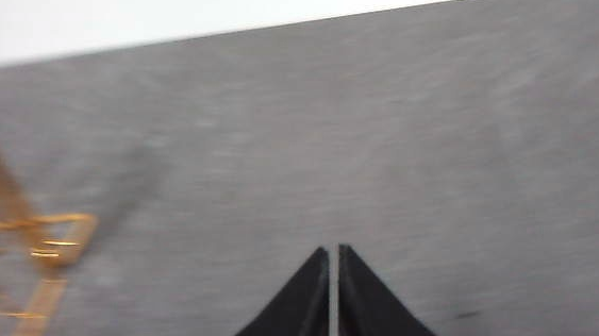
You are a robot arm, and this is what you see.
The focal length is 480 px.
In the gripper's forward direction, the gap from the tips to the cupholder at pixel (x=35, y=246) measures 16cm.
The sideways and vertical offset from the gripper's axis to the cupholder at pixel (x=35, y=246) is 19cm left and 9cm down.
